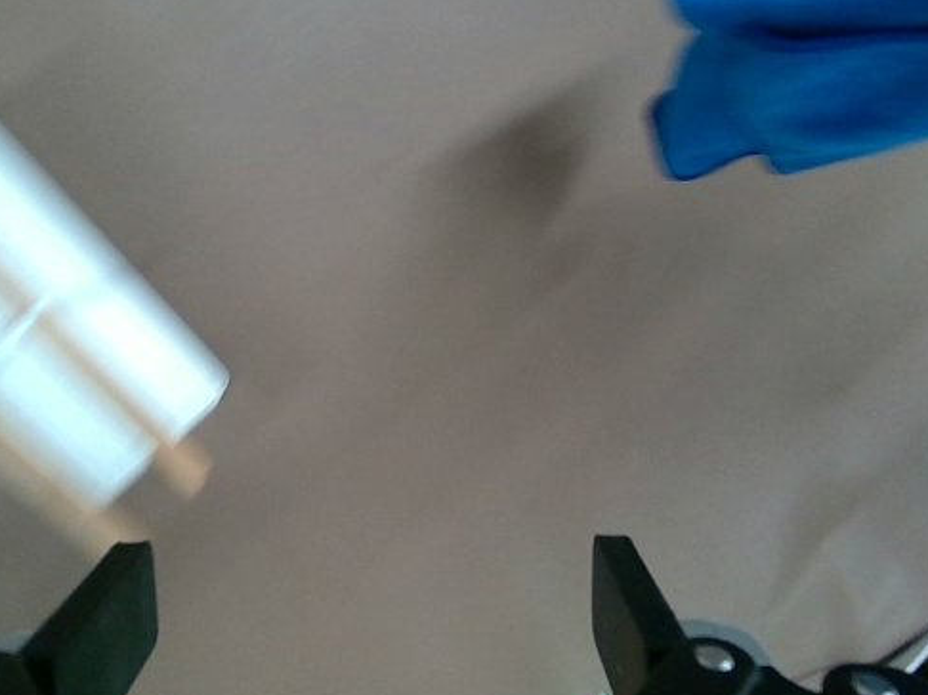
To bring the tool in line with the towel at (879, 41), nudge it right.
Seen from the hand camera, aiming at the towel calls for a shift up.
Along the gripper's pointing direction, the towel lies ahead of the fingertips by 0.163 meters.
